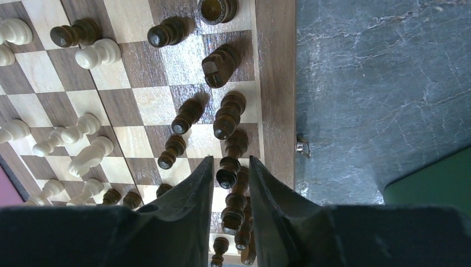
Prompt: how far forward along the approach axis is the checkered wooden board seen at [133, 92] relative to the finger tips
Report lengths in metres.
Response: 0.053 m.

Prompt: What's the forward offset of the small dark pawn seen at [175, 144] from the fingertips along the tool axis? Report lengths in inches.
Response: 1.1 in.

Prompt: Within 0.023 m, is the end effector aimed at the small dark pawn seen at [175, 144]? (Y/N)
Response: N.

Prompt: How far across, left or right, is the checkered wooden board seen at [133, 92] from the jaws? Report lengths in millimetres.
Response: Left: 71 mm.

